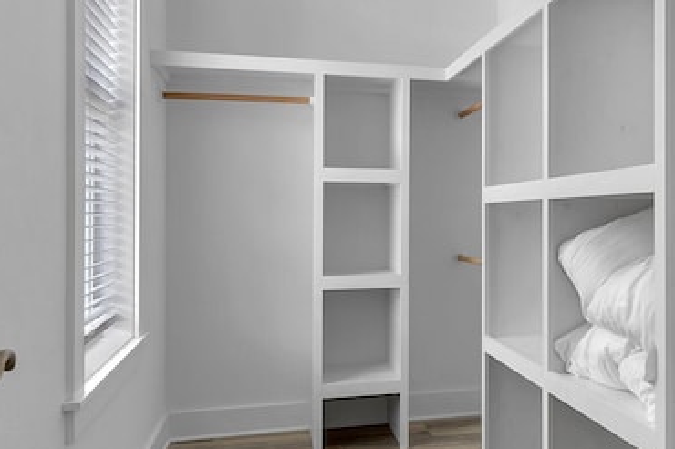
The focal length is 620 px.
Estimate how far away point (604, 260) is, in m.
1.630
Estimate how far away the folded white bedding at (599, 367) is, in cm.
155.8
